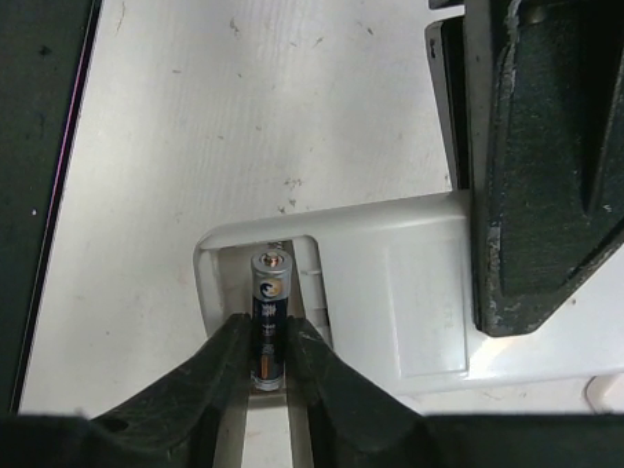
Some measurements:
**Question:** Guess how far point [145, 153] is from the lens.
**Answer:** Approximately 10.9 inches

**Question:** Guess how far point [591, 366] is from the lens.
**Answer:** Approximately 5.6 inches

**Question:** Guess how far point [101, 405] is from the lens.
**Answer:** Approximately 10.9 inches

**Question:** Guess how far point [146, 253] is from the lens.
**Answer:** Approximately 11.1 inches

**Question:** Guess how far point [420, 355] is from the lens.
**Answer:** Approximately 5.6 inches

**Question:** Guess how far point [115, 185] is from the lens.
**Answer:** Approximately 10.8 inches

